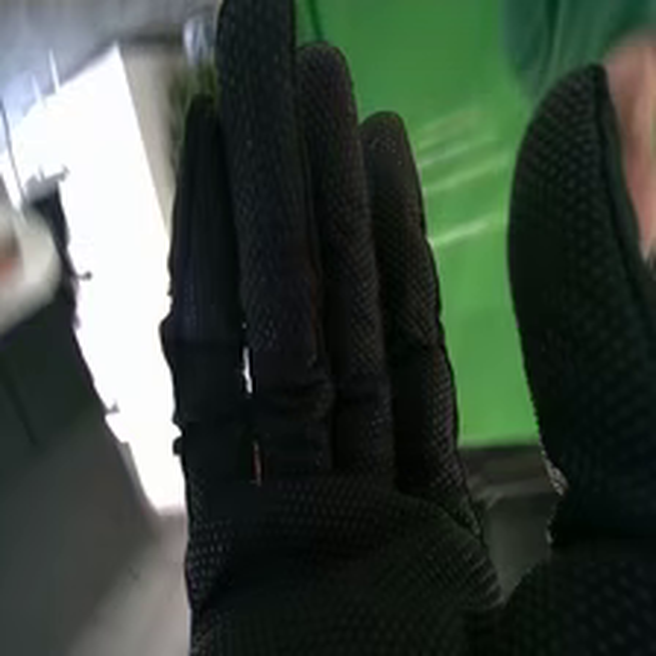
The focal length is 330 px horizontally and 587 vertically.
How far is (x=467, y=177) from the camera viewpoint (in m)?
1.297

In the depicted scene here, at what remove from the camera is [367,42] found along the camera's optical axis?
50.60 inches

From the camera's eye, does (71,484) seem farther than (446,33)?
No

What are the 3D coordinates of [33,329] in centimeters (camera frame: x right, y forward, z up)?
(-50.4, 55.5, -0.3)

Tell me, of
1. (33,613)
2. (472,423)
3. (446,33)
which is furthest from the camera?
(472,423)

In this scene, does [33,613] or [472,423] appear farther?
[472,423]

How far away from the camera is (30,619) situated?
521 millimetres

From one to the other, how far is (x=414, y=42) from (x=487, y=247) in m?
0.542

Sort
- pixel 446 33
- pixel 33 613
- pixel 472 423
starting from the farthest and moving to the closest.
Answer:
pixel 472 423 > pixel 446 33 > pixel 33 613

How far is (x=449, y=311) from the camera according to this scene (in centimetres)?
148.6

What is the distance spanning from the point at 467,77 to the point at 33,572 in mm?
1387

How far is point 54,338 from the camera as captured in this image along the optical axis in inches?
22.65

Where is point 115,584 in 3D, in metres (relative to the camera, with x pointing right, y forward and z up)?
(-0.410, 0.622, -0.276)

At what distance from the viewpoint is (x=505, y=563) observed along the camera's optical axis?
2.495 metres

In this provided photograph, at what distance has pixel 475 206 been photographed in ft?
4.321

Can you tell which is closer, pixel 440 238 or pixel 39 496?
pixel 39 496

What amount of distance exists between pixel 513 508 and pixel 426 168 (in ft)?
7.017

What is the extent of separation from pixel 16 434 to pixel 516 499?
3.116 metres

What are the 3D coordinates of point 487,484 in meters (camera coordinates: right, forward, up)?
(1.422, 2.999, -0.814)

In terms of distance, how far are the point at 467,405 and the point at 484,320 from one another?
0.271 m

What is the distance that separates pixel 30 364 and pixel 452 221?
4.345 ft

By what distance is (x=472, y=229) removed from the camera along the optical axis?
134.8cm

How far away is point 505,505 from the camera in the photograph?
9.114ft
